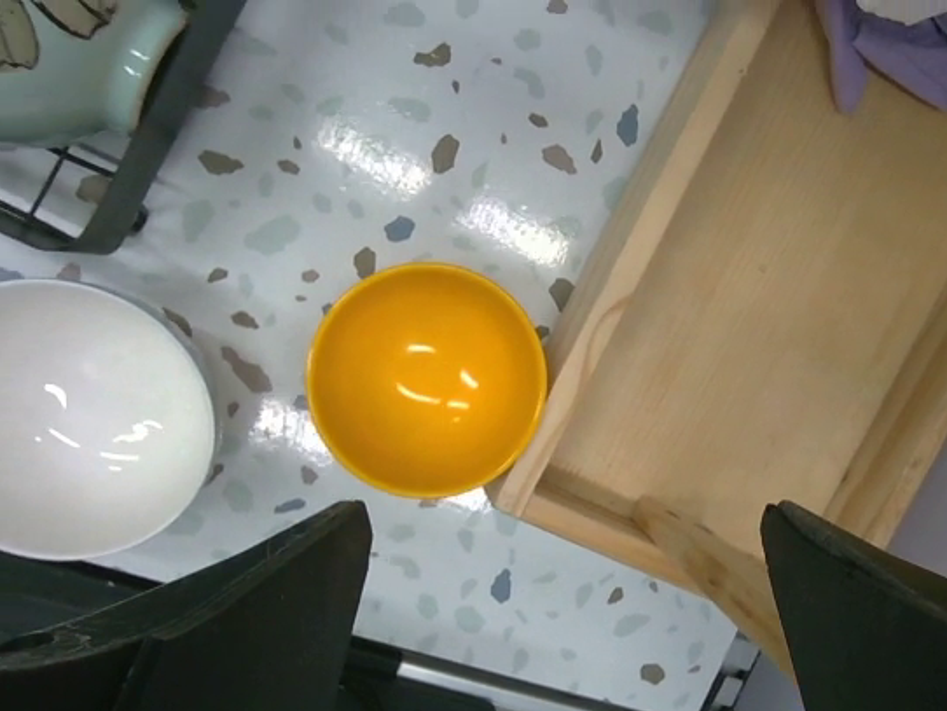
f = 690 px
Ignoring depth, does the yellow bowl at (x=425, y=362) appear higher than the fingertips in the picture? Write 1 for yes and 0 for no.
1
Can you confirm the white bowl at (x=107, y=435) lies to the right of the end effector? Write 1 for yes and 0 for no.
0
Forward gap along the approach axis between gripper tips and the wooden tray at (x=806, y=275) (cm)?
26
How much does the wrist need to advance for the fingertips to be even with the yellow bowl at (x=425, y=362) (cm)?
17
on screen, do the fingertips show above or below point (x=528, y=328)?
below
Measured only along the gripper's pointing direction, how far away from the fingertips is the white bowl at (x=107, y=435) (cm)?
13
